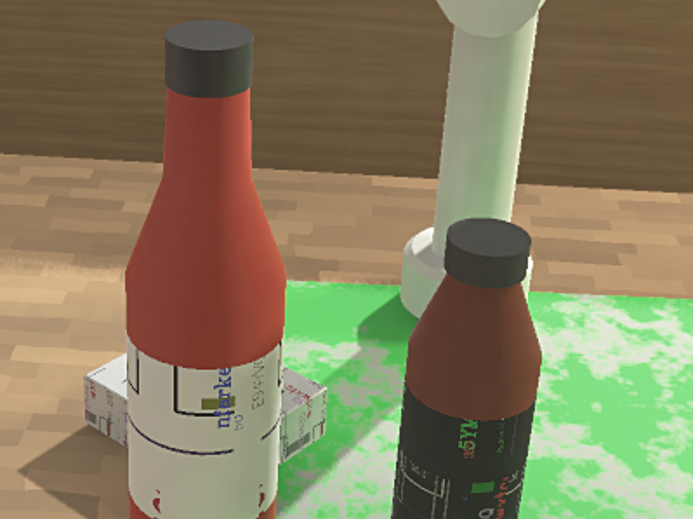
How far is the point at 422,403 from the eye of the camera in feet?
1.69

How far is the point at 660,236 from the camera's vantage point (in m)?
0.85

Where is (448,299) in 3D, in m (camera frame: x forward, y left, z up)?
(0.502, -0.037, -0.015)

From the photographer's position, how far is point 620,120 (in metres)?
1.14

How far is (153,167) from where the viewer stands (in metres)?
0.90

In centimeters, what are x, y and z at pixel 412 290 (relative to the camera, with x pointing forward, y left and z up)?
(74.0, -3.5, -1.7)

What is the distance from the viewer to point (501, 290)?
49.6 cm

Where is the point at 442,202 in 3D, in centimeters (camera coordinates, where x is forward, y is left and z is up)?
(72.4, -5.0, 3.0)

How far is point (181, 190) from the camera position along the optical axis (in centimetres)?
46.9

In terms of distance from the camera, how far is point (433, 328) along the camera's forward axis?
1.663ft

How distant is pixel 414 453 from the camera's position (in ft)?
1.73

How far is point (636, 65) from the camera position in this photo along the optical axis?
1119mm
